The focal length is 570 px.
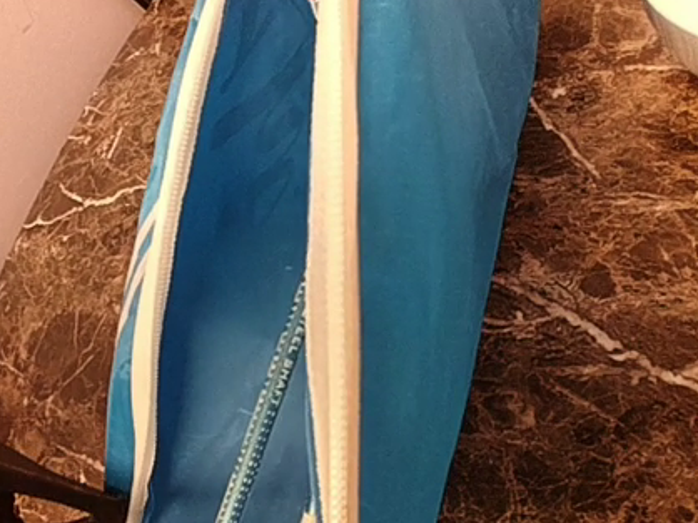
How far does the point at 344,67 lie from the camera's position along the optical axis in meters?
0.093

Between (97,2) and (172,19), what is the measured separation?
0.165 meters

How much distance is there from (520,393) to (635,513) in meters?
0.072

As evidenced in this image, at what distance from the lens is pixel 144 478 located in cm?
20.4

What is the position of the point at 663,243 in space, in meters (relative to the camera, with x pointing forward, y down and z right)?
(0.230, -0.010, 0.140)

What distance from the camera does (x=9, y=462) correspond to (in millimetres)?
196

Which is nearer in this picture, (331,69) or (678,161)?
(331,69)

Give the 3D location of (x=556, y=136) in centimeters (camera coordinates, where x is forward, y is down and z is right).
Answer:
(28.3, -6.7, 10.9)

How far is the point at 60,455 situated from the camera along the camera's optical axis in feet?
1.219

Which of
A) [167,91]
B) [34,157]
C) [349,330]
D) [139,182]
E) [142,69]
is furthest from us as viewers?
[34,157]

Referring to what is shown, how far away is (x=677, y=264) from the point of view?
0.223m

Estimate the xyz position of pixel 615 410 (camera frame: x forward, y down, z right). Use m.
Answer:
(0.210, 0.058, 0.109)

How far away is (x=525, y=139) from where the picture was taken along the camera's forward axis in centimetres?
29.3

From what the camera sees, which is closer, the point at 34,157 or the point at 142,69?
the point at 142,69

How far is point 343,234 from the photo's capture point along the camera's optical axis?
9.3 cm

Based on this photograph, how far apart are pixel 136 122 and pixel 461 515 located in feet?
1.545

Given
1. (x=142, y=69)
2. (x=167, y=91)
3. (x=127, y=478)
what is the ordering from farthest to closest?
(x=142, y=69) > (x=167, y=91) > (x=127, y=478)

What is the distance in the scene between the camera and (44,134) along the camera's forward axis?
64.2 cm

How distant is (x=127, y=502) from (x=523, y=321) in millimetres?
187

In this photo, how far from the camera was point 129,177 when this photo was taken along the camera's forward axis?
486mm

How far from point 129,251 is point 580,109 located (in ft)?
1.118

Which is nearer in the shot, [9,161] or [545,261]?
[545,261]
